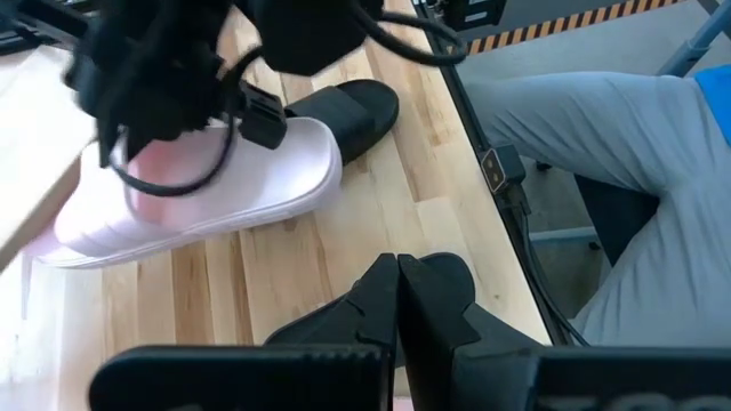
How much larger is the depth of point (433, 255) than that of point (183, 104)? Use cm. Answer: About 20 centimetres
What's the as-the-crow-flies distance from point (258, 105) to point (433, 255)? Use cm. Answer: About 25 centimetres
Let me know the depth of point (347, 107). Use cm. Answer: About 46 centimetres
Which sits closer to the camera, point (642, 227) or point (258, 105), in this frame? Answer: Point (258, 105)
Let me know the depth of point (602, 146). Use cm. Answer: About 64 centimetres
